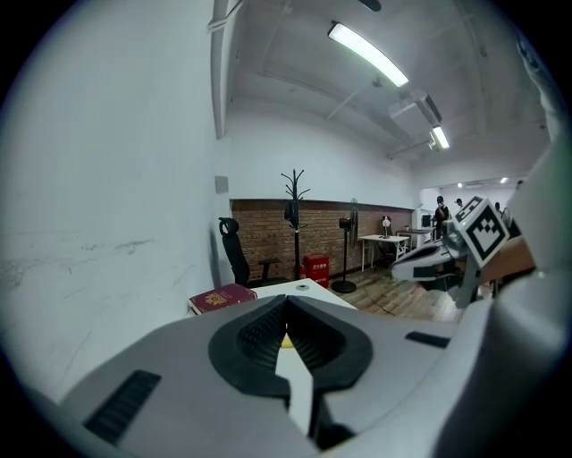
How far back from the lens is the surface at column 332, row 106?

Somewhere near 1.980 metres.

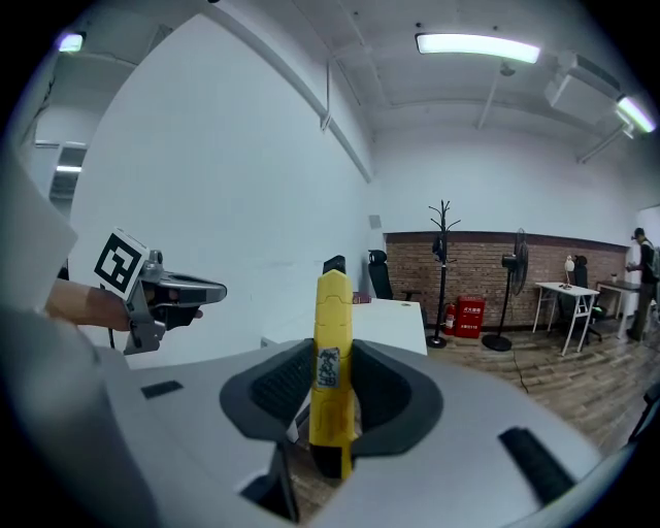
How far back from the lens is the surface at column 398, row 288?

Somewhere near 2.352 metres.

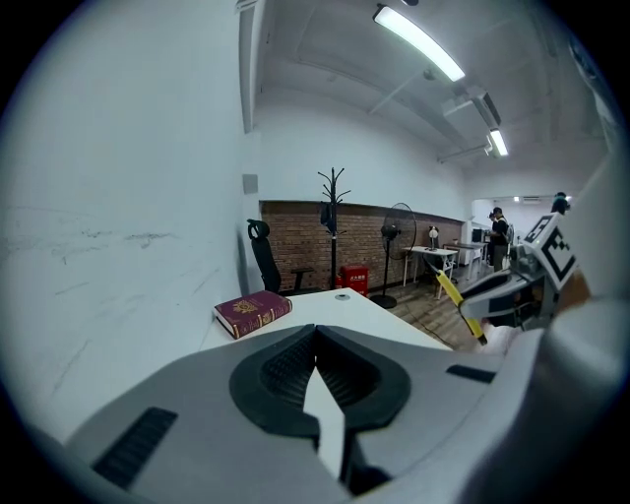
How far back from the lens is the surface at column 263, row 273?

Somewhere near 1.049 metres.

